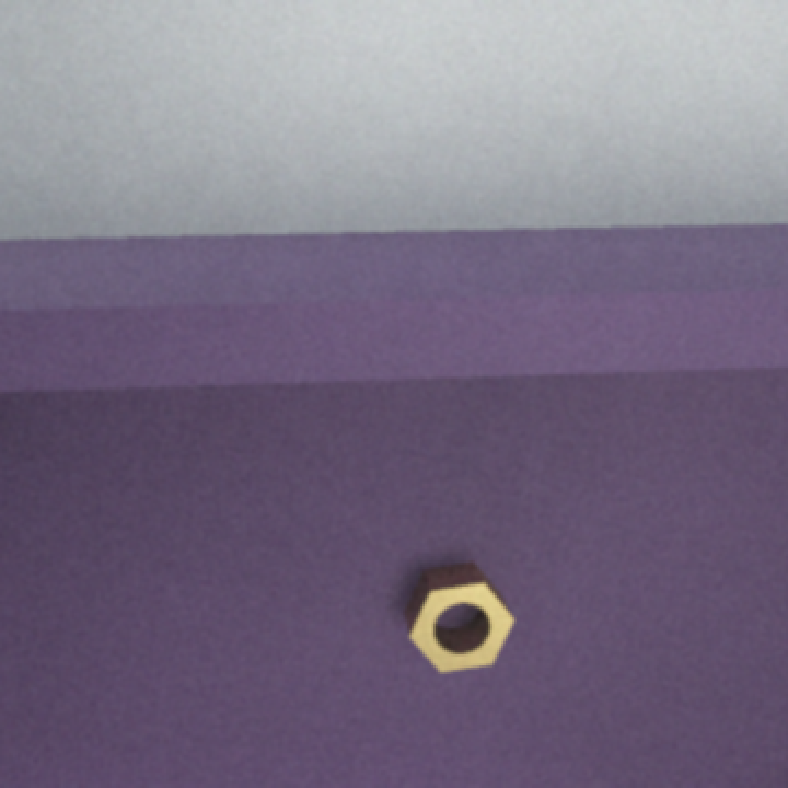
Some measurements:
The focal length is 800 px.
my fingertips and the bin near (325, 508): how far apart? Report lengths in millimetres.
About 76 mm.

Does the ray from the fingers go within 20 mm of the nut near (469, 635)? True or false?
False.

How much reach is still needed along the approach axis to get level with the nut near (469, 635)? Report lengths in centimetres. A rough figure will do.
About 7 cm.

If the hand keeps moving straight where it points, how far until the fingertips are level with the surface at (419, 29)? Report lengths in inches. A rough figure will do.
About 3 in.

